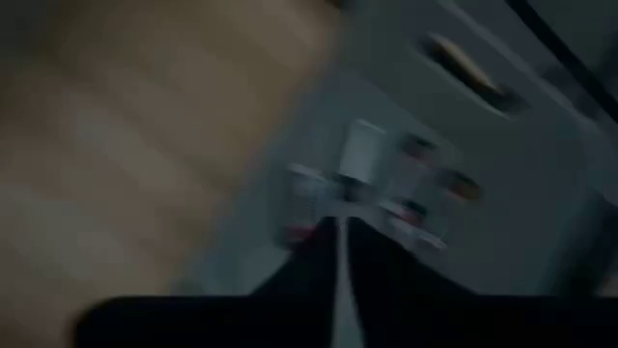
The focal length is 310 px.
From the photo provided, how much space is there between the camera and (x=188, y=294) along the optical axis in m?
0.175

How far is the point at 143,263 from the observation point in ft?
0.562

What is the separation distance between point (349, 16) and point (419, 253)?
0.503ft

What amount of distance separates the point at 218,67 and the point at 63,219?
4.58 inches

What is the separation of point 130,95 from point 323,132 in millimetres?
109

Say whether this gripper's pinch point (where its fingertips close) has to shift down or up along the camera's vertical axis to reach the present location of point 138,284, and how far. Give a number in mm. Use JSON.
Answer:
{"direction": "down", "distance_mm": 42}

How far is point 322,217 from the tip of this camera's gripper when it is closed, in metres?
0.079

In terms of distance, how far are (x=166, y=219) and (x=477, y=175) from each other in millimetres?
183

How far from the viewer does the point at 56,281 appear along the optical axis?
0.162 metres

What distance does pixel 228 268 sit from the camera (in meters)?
0.180

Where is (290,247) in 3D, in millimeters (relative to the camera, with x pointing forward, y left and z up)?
(186, 13, -43)

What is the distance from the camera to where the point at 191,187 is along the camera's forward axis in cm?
17.6

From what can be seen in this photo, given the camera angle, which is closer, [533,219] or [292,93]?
[533,219]

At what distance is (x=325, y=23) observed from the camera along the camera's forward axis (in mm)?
192

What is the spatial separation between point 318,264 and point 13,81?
0.624ft

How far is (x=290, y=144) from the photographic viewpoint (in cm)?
18.6

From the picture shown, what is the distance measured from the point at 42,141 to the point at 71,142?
0.013 metres

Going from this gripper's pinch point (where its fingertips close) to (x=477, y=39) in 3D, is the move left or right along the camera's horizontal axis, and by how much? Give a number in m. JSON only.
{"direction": "right", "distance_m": 0.059}

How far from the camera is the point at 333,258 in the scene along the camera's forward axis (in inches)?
2.89

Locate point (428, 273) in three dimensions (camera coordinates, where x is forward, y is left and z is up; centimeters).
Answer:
(6.6, -2.5, -2.1)

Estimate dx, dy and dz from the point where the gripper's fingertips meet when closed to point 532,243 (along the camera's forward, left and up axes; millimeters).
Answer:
(2, -68, -6)

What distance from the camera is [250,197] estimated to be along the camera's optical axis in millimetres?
182

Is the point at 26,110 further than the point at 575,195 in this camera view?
Yes

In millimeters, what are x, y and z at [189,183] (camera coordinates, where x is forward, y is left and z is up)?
(176, 69, -4)
